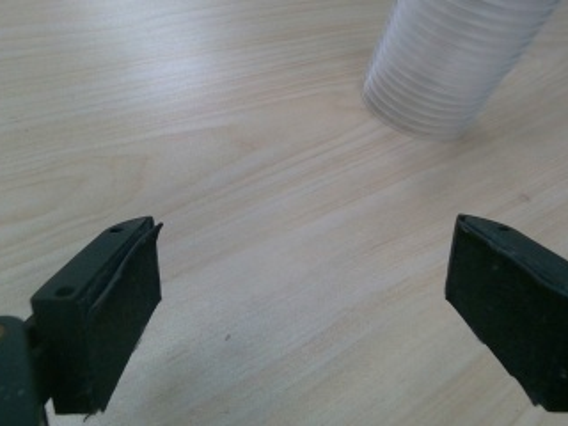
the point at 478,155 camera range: 227 mm
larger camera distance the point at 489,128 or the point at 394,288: The point at 489,128
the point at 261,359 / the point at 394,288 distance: 65 mm
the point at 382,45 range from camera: 214 mm
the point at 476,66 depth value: 189 mm
